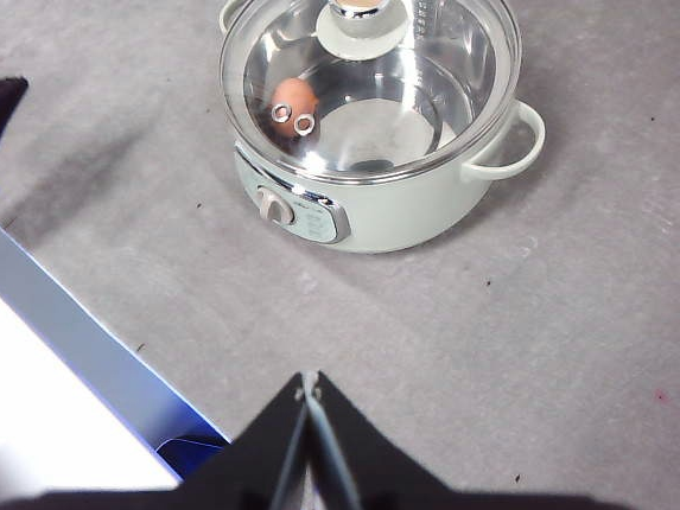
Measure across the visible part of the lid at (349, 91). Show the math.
Physical span ~ 22.8 cm
Edge pixels: (224, 91), (513, 91)
Apparent span = 513 - 224 = 289 px
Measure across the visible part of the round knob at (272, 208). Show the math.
Physical span ~ 3.6 cm
Edge pixels: (257, 194), (288, 224)
Apparent span = sqrt((288 - 257)**2 + (224 - 194)**2) = 43 px
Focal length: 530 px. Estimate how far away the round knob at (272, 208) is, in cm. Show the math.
Depth = focal length * physical span / apparent span = 530 * 3.6 / 43 = 44.4 cm
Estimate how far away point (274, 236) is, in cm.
53.4
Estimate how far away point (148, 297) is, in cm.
52.5
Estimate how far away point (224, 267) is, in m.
0.528
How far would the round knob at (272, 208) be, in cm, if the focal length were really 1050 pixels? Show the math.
Depth = focal length * physical span / apparent span = 1050 * 3.6 / 43 = 87.9 cm
